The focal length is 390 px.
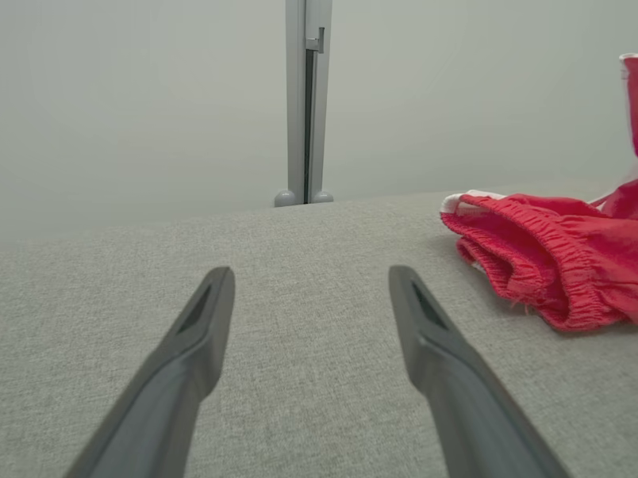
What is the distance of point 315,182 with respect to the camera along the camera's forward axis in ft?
2.35

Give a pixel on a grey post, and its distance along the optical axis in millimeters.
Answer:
(305, 74), 627 millimeters

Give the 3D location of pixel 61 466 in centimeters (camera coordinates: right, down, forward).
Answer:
(-10.6, 9.4, 15.2)

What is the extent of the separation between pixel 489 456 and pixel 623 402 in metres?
0.18

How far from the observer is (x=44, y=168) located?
58.2cm

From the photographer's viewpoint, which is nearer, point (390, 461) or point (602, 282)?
point (390, 461)

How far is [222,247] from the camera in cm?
30.7

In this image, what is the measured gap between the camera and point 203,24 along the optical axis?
21.63 inches

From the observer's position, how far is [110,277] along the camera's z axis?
0.879 feet

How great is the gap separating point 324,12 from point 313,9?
1.6 cm

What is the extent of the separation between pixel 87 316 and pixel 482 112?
2.363 ft

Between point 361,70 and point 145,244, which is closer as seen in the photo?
point 145,244

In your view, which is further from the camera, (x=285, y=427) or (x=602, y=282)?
(x=602, y=282)

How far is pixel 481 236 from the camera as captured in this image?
0.818 feet

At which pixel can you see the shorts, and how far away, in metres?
(606,264), 0.210 metres

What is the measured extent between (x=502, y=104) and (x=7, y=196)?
0.86 meters

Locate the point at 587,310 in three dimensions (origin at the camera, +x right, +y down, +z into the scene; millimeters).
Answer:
(146, 39, 205)

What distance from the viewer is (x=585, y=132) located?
80.9 centimetres

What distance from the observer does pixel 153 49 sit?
54.7cm
